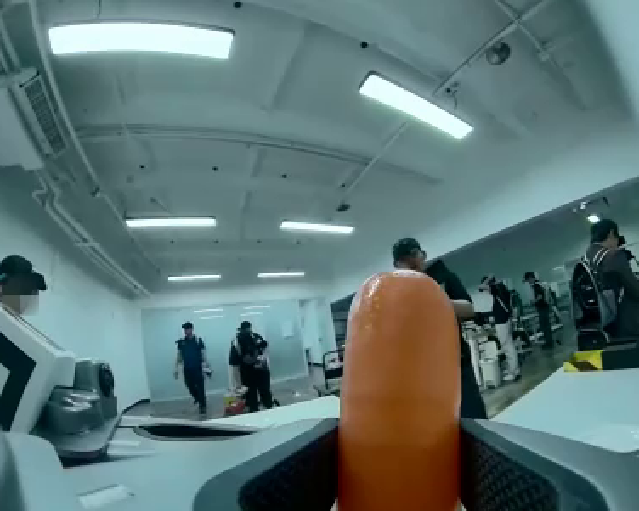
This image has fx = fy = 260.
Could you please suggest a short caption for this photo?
Gripper holding an orange, sausage-shaped object
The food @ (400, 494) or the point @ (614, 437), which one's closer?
The food.
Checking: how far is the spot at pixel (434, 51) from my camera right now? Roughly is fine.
6ft.
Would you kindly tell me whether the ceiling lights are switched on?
Yes, they are on
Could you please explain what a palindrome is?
A palindrome is a word or phrase that reads the same forwards and backwards, such as "level".
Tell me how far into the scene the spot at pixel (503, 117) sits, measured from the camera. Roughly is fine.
7ft.
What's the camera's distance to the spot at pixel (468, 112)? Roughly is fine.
8ft.
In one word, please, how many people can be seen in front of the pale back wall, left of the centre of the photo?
Two
